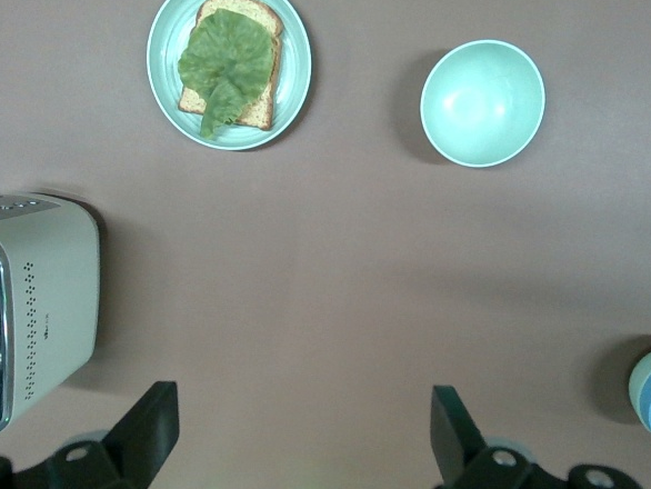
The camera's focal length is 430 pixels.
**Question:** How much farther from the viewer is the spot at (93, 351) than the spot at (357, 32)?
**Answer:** My estimate is 13.1 cm.

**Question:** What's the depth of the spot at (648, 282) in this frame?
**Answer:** About 55.4 cm.

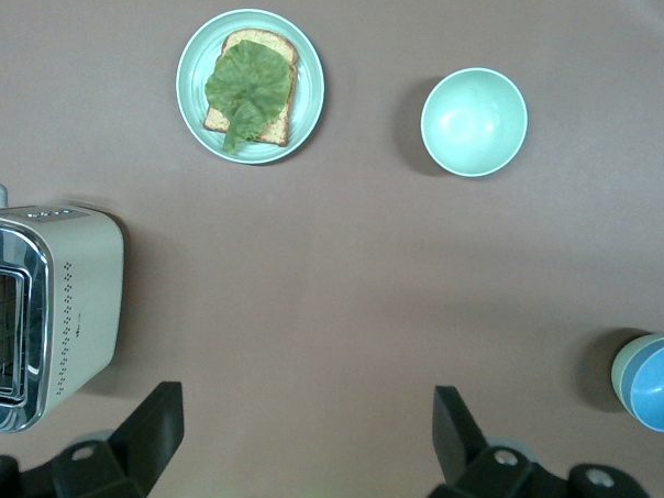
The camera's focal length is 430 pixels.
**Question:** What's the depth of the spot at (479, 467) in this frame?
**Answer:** About 10.1 cm.

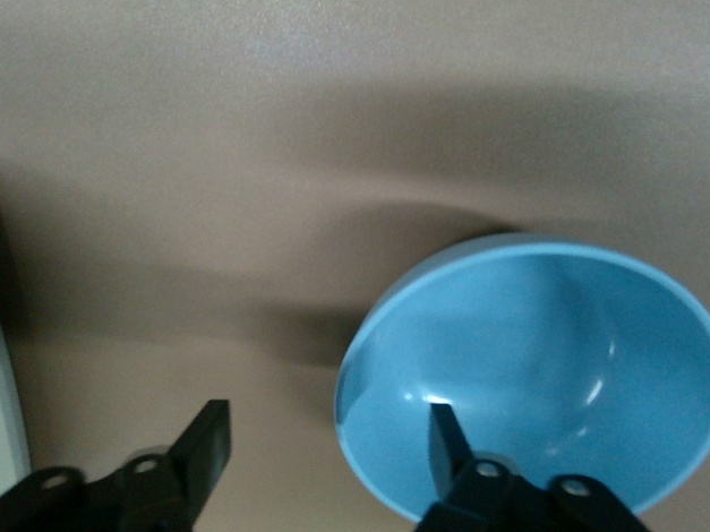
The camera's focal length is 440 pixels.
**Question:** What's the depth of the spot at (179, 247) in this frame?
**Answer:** About 20.0 cm.

